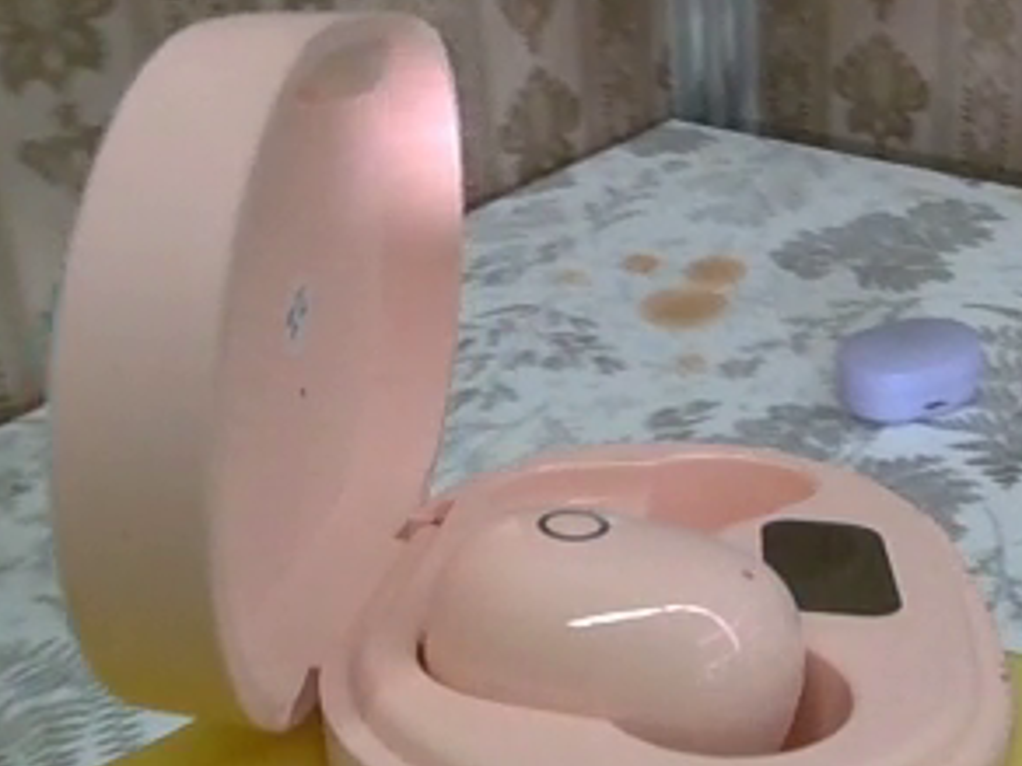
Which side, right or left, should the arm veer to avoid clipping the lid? Right.
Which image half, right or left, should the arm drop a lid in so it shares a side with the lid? Left.
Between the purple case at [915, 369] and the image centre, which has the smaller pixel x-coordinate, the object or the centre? The centre.
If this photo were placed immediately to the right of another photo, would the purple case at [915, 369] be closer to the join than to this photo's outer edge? No.
